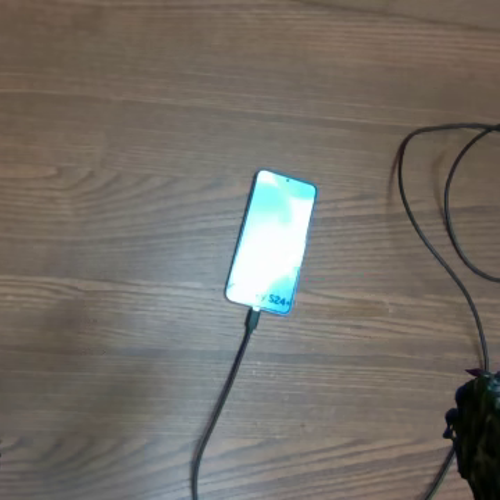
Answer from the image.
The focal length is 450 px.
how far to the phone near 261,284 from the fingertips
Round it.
approx. 41 cm
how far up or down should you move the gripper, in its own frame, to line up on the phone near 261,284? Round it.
down: 18 cm
